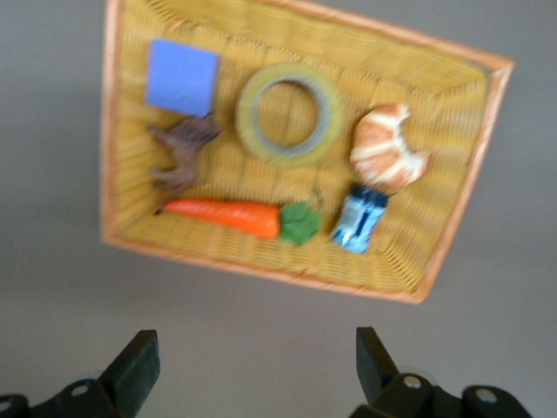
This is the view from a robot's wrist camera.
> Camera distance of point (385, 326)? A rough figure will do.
50 cm.
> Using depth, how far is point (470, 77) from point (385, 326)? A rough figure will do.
35 cm.
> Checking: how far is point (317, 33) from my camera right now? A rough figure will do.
33 cm.
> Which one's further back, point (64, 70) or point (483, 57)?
Point (64, 70).
